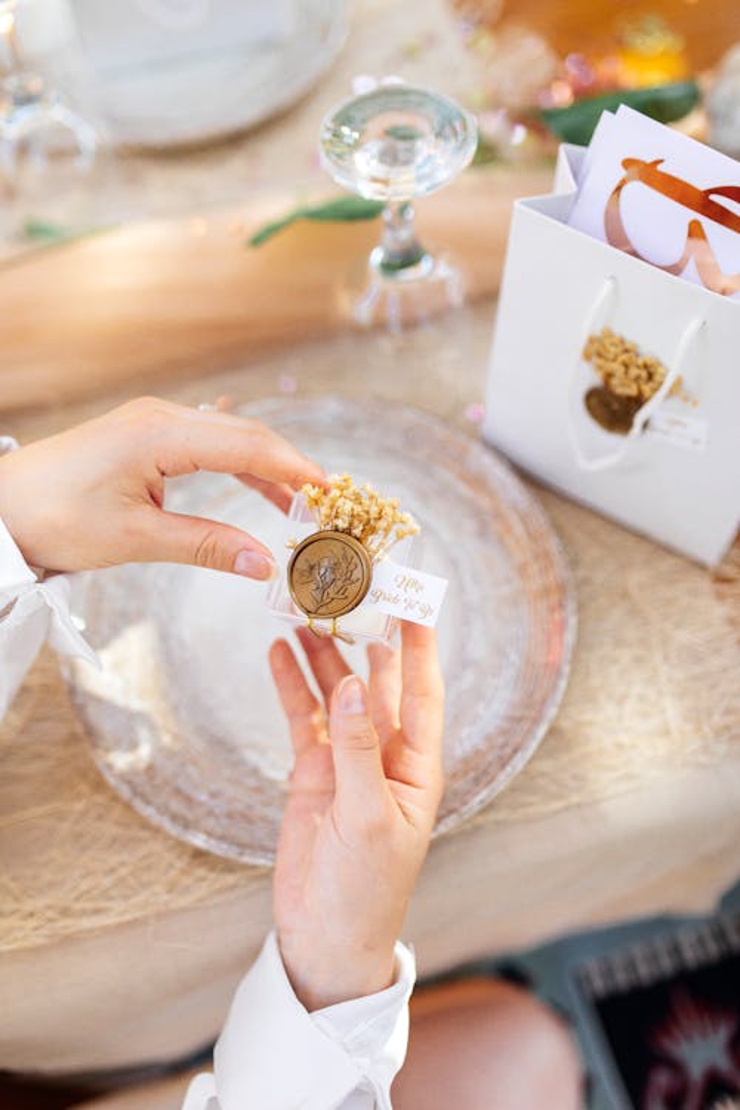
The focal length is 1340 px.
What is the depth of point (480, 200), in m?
0.876
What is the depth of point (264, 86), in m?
0.911
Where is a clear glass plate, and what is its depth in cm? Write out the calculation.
Position in the image: (224, 632)
Edges: (91, 739), (548, 530)
Size in the image = √((548 − 91)² + (739 − 530)²) = 503 px
True size ≈ 28.6 cm
Depth = focal length × true size ÷ size in the image = 1340 × 28.6 ÷ 503 = 76.2 cm
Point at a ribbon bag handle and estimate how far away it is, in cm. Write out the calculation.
Position in the image: (650, 404)
Edges: (603, 469), (616, 278)
Size in the image = √((616 − 603)² + (469 − 278)²) = 191 px
True size ≈ 9.6 cm
Depth = focal length × true size ÷ size in the image = 1340 × 9.6 ÷ 191 = 67.4 cm
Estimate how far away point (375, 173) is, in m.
0.751
